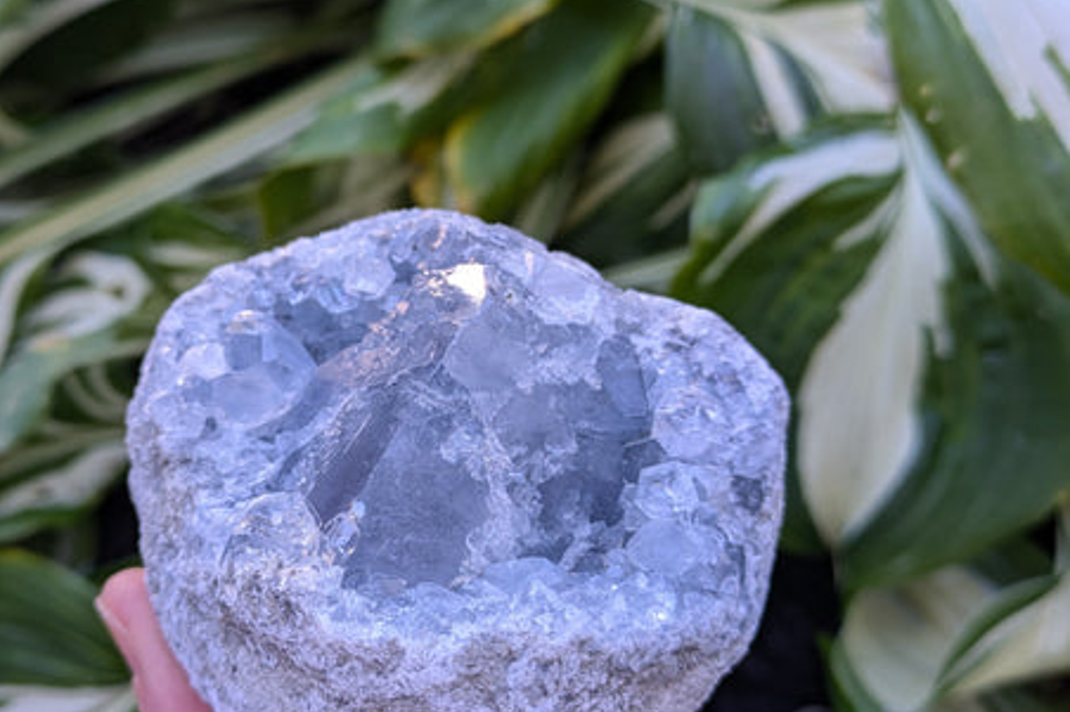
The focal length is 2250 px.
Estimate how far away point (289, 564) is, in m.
0.358
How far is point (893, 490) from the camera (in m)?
0.508
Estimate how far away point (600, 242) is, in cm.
60.2
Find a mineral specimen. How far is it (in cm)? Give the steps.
Location: (455, 509)
Edges: (129, 419), (763, 594)
Size in pixels = sqrt((763 - 129)^2 + (594 - 419)^2) = 658 px
Physical size: about 10.9 cm
Depth = focal length * physical size / size in pixels = 2250 * 10.9 / 658 = 37.3 cm
